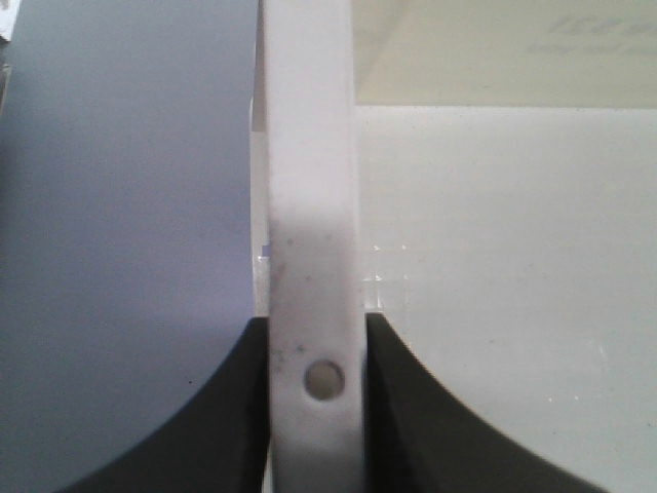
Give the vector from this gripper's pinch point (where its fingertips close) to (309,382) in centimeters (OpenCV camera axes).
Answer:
(-0.1, -0.6, -4.3)

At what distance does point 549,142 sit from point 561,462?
190mm

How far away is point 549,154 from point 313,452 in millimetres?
302

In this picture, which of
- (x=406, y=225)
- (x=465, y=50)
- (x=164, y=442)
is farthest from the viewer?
(x=406, y=225)

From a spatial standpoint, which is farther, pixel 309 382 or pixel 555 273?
pixel 555 273

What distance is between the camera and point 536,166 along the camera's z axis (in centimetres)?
32.4

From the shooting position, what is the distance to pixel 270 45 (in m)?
0.10

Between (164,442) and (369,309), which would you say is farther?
(369,309)

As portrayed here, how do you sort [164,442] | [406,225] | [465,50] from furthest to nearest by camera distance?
[406,225] → [465,50] → [164,442]

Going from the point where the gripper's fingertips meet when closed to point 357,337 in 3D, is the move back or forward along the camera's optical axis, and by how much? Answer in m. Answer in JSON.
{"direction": "back", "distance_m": 0.041}

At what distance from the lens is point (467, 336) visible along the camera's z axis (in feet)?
0.98

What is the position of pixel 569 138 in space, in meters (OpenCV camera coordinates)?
(0.163, -0.054, 0.330)

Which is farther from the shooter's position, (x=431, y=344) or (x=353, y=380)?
(x=431, y=344)

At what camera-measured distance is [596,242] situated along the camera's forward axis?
1.044 ft

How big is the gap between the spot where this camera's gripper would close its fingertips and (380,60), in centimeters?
18.0

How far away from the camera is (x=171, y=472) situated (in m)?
0.06

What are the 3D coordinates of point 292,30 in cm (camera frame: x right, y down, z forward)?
(-0.5, -3.6, 9.5)

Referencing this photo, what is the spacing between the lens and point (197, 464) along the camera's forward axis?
6.3cm

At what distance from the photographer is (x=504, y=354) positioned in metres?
0.30

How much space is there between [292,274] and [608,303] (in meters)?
0.29

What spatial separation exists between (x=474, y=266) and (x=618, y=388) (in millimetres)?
108

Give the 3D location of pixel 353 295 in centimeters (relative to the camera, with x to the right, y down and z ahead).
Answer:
(0.6, 1.2, 8.7)

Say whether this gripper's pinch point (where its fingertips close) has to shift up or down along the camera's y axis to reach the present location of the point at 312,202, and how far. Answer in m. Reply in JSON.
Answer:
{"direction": "up", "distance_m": 0.034}

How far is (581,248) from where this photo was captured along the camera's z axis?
31.6 cm

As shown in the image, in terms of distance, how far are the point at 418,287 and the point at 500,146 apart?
4.14 inches

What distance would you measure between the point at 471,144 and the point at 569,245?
86 mm

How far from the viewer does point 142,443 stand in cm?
6.9
